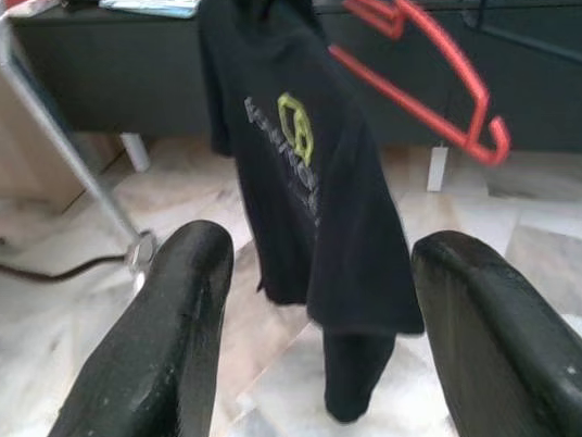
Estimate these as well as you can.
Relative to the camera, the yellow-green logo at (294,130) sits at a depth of 42.4 centimeters.
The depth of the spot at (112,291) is 105.1 centimeters.
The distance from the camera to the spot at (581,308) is 96.9 centimeters.
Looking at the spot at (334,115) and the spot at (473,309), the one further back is the spot at (334,115).
